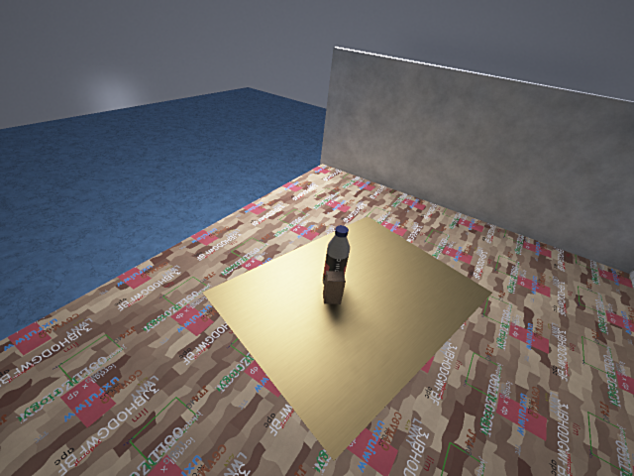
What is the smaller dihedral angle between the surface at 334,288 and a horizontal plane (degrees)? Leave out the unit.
90
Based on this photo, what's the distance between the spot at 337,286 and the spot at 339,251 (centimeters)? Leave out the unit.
8
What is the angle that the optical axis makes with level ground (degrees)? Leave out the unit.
36
